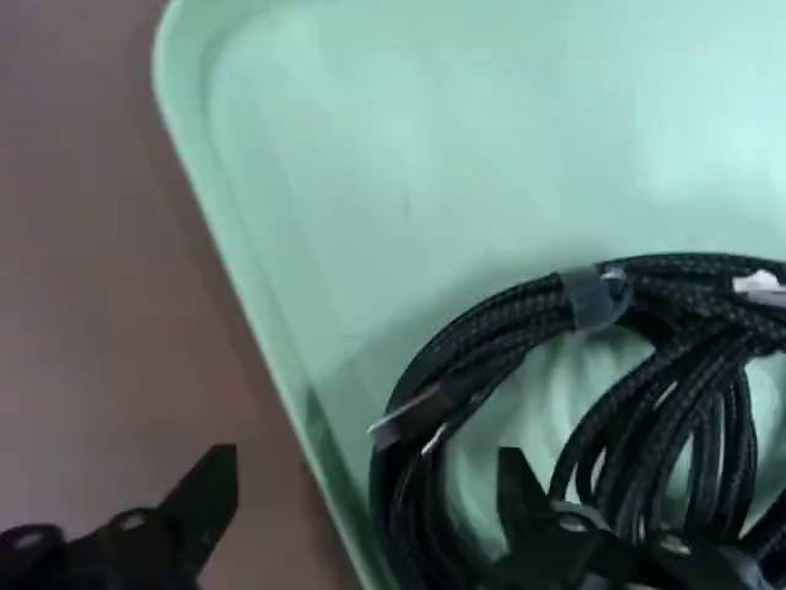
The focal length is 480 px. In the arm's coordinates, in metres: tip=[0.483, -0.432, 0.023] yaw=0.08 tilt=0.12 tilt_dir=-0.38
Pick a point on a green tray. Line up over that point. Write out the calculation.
Green tray: at (397, 160)
Going straight down, the gripper lands at: (369, 448)
Offset right in the image ≈ 0.013 m
Offset up in the image ≈ 0.096 m
Image right, in the arm's axes = (cos(yaw), sin(yaw)) = (cos(0.08), sin(0.08)) = (0.997, 0.080)
Image up, in the arm's axes = (-sin(yaw), cos(yaw)) = (-0.080, 0.997)
Move = offset right × image right + offset up × image up = 0.013 × (0.997, 0.080) + 0.096 × (-0.080, 0.997) = (0.005, 0.097) m
New position = tip + move = (0.483, -0.432) + (0.005, 0.097) = (0.488, -0.335) m
Distance to move = √(0.005² + 0.097²) = 0.097 m
Already lined up (within 0.02 m)? 0.097 ≥ 0.02, so no
